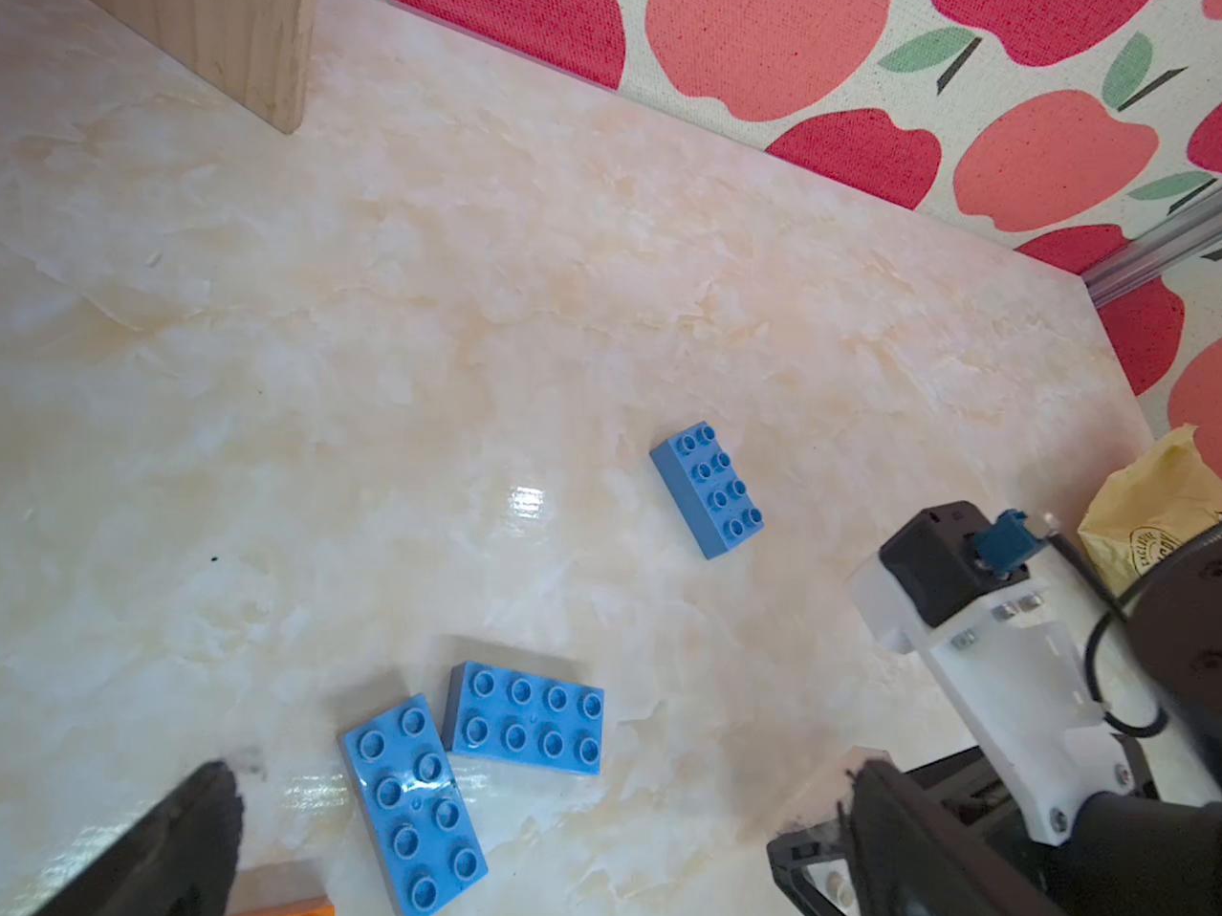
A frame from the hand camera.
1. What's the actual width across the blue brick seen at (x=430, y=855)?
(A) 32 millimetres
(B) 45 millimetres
A
